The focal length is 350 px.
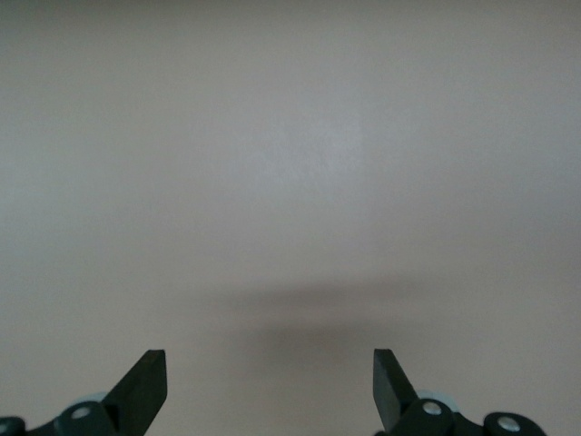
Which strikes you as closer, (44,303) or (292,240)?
(292,240)

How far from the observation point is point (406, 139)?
1.609 feet

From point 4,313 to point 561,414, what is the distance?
2.769 ft

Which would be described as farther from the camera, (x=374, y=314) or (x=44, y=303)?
(x=44, y=303)

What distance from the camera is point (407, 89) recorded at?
0.49 meters

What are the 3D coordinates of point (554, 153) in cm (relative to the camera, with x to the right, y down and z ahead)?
(35.7, -9.4, 47.7)

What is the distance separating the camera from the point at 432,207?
49.2cm

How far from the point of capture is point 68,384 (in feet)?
1.79

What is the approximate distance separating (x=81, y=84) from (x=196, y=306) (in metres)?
0.37

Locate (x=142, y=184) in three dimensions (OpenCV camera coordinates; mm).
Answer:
(-224, -55, 523)

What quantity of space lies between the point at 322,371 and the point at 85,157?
1.567 feet

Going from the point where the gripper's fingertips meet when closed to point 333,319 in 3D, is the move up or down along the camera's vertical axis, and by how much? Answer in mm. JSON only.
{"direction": "down", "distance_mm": 79}

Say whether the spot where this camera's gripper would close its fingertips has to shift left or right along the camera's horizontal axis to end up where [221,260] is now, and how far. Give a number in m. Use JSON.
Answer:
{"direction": "left", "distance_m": 0.095}

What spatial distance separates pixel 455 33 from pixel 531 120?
0.520 ft

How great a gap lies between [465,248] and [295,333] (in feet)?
0.89

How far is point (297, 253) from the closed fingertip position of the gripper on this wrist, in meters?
0.35

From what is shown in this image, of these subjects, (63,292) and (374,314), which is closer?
(374,314)

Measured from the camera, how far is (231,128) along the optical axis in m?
0.51

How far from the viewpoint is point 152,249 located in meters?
0.53

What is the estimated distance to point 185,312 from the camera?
527 millimetres

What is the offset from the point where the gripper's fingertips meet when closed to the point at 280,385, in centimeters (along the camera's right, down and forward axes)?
(-0.8, 18.1, 35.6)

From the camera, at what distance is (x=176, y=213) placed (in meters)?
0.52

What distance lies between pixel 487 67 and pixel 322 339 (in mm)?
443

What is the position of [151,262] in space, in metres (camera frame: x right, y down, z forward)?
(-0.214, 0.062, 0.527)

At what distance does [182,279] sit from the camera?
1.722 feet
